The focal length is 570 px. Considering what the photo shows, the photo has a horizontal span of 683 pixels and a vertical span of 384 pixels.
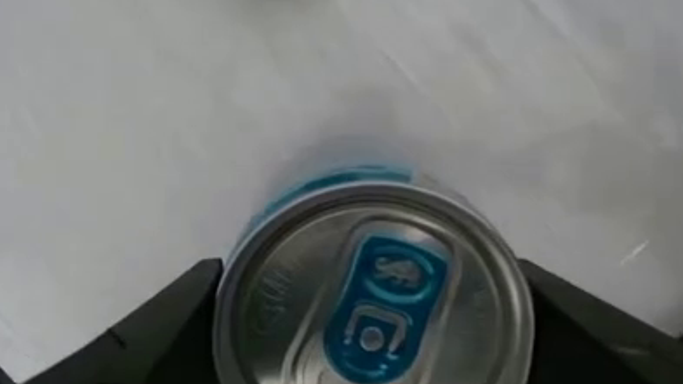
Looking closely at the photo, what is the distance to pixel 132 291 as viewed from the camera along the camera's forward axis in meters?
0.27

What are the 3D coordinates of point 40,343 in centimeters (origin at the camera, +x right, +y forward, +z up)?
(-15.0, 27.4, -7.6)

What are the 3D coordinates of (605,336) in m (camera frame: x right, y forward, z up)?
(0.034, 0.073, -0.019)

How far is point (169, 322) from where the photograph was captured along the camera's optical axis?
76 mm

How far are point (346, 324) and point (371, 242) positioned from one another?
0.01 metres

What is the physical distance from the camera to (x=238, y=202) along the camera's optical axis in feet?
0.85

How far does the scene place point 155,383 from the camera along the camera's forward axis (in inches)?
2.44

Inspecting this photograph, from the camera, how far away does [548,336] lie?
86 millimetres

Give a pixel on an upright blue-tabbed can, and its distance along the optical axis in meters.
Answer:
[371, 315], 0.091 meters

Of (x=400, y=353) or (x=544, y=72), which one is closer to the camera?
(x=400, y=353)

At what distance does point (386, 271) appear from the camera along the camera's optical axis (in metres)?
0.09

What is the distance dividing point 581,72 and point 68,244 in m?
0.25

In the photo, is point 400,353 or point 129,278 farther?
point 129,278

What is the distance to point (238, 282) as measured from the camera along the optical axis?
0.09 metres

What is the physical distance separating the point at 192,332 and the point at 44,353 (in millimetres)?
249

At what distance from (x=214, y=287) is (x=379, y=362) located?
3.0 centimetres

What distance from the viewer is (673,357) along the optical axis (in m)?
0.07
